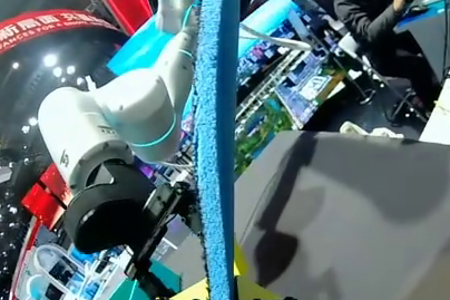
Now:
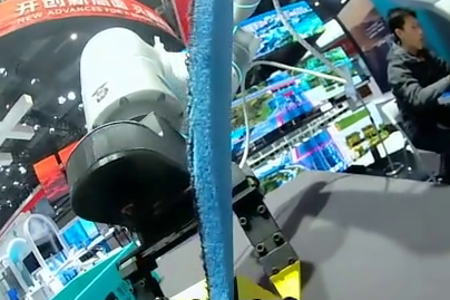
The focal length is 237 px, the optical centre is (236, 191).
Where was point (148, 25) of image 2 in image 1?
[84, 27]
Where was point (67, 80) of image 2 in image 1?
[24, 109]
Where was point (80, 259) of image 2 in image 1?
[97, 271]
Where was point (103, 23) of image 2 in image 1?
[39, 44]
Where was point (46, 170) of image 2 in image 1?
[34, 200]
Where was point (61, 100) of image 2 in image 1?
[25, 130]
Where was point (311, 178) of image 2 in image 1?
[290, 138]
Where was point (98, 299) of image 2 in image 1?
out of view
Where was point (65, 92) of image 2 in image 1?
[25, 120]
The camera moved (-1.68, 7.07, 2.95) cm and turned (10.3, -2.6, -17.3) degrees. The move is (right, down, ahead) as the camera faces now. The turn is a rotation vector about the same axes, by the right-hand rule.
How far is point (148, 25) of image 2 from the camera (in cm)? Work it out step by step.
Match in image 1: (84, 27)
Lens distortion: too large to triangulate
Estimated depth ~ 385.4 cm
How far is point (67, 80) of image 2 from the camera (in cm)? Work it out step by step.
Match in image 1: (24, 109)
Lens distortion: too large to triangulate
Estimated depth ~ 409.8 cm
